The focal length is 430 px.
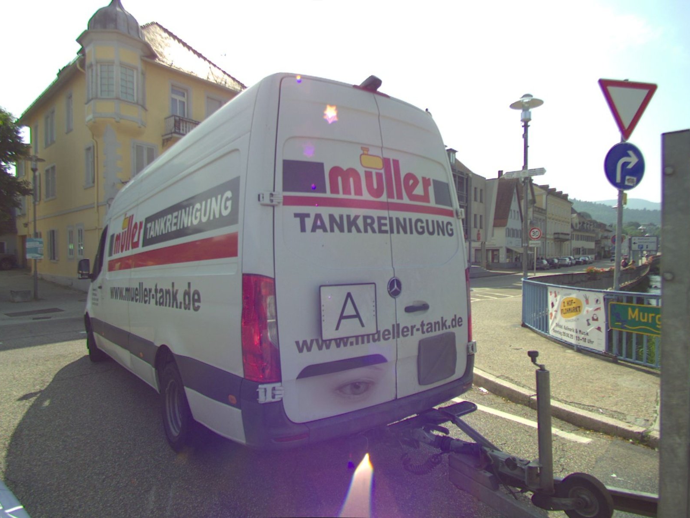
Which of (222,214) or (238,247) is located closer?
(238,247)

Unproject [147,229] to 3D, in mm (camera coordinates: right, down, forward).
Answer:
(-1884, -270, 3982)

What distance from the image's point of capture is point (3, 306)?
49.7 ft

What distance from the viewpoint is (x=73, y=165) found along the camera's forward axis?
20.9 metres

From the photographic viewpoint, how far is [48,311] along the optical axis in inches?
561

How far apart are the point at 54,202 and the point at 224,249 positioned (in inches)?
1037

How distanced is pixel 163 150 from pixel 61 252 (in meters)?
23.2

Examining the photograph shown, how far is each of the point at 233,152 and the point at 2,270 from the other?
3986cm

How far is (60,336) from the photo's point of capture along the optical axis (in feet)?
28.8

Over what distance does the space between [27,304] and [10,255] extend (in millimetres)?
22810

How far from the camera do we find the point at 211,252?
2731 mm

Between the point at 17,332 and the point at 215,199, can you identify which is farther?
the point at 17,332

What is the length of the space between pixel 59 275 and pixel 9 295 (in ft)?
16.4

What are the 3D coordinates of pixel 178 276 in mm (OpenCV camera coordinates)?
(-1243, 126, 3117)

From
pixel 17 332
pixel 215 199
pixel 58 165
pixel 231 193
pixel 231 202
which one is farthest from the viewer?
pixel 58 165

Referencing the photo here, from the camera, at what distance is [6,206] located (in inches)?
784

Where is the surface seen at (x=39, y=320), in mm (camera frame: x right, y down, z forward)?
(-8873, 1739, 11969)

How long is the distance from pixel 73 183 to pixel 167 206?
21.5m

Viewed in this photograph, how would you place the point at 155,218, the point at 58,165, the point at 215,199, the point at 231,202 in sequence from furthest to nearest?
the point at 58,165 → the point at 155,218 → the point at 215,199 → the point at 231,202

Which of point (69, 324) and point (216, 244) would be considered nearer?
point (216, 244)

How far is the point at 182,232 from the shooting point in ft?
10.3

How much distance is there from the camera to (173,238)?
3.31m

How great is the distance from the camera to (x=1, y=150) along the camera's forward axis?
19.6 m
